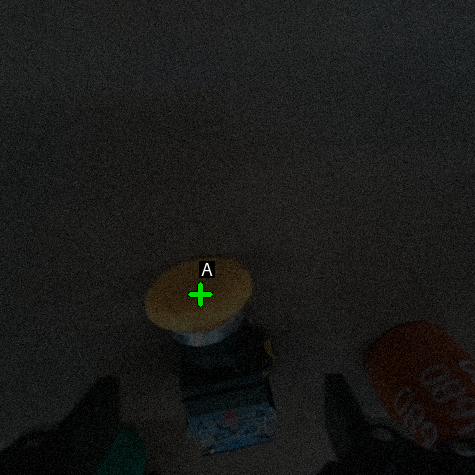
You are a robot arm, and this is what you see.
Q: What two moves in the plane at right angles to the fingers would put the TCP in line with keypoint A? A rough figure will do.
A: That's 1 centimetre to the left and 5 centimetres up.
